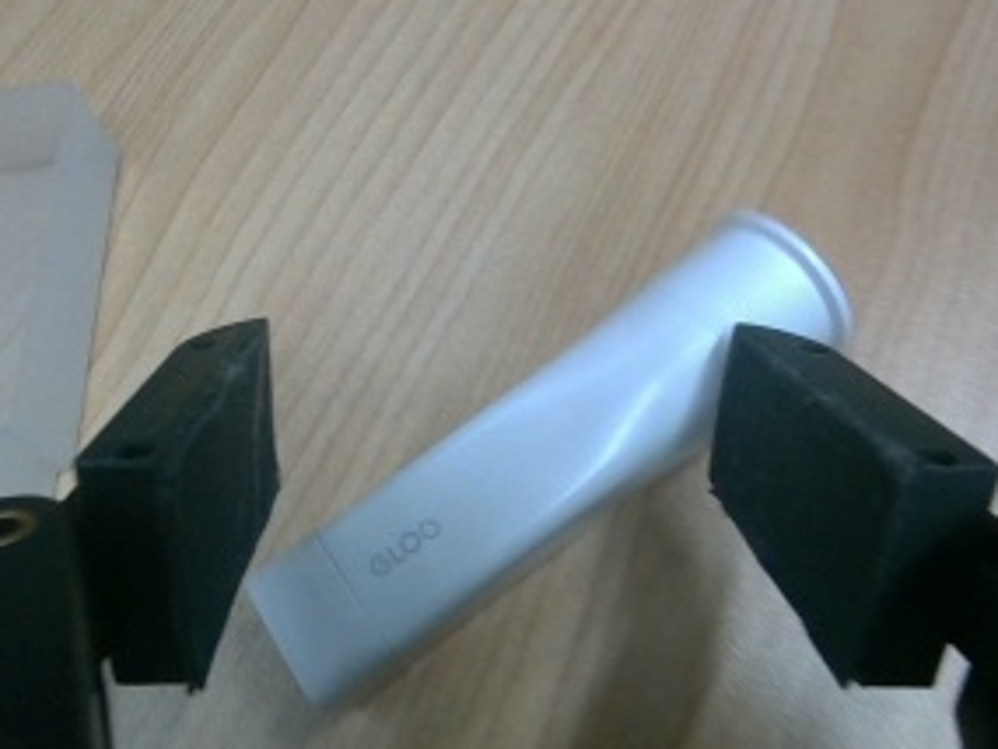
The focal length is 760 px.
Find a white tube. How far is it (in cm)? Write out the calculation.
Position in the image: (600, 421)
Edges: (285, 655), (818, 256)
Span in pixels = √((818 − 285)² + (655 − 256)²) = 666 px
Physical span ≈ 9.0 cm
Distance from the camera = focal length × physical span ÷ span in pixels = 760 × 9.0 ÷ 666 = 10.3 cm
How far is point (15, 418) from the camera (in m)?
0.138
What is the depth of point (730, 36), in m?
0.156
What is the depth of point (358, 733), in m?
0.108
